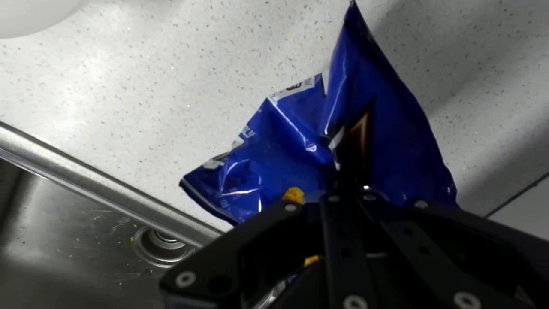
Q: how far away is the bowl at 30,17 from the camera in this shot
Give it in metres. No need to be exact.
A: About 0.20 metres.
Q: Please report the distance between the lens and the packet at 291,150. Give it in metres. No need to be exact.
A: 0.16 metres, roughly.
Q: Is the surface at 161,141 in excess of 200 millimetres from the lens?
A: yes
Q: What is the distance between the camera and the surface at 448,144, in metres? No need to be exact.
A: That's 0.33 metres.
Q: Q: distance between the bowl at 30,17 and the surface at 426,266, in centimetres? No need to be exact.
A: 25 centimetres or so.
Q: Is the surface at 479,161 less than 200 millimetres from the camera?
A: no
